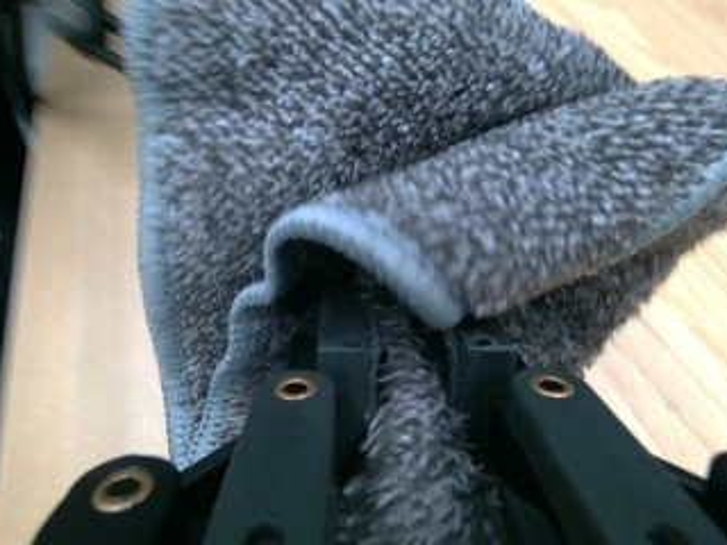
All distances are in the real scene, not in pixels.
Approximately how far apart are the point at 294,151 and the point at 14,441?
15.4 cm

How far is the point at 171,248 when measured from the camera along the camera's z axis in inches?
3.55

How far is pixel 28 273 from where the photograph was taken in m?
0.204

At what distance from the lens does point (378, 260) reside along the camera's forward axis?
80 mm

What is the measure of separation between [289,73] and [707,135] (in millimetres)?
78

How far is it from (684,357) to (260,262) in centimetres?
17.6

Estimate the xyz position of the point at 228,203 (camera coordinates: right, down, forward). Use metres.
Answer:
(-0.025, -0.013, 0.091)

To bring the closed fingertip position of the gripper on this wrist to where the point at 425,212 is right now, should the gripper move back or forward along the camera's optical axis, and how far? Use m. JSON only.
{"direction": "back", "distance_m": 0.030}

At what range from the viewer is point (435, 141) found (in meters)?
0.104

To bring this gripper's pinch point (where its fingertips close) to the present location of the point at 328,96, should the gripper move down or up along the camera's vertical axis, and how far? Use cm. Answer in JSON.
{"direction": "up", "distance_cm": 4.0}

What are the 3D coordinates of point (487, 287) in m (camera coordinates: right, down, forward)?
(0.020, 0.002, 0.080)

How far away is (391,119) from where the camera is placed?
97mm

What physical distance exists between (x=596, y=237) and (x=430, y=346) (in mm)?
33

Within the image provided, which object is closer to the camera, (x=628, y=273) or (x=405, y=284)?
(x=405, y=284)

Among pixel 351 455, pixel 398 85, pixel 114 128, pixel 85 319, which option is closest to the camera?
pixel 351 455

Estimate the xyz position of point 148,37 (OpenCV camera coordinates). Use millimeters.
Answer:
(-38, -41, 85)

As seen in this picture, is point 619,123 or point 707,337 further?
point 707,337

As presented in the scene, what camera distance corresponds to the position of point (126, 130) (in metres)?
0.252

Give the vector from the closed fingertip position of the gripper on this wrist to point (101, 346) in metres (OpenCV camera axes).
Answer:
(-0.107, 0.022, 0.074)

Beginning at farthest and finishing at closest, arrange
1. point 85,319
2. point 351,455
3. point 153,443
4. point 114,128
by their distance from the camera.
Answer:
point 114,128, point 85,319, point 153,443, point 351,455

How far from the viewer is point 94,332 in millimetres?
190

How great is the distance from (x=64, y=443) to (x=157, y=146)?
13.1cm

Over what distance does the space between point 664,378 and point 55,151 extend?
0.291 metres

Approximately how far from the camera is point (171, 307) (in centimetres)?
9.2

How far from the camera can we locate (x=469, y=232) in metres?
0.081

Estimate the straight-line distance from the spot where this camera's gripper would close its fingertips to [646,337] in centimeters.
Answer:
13.4
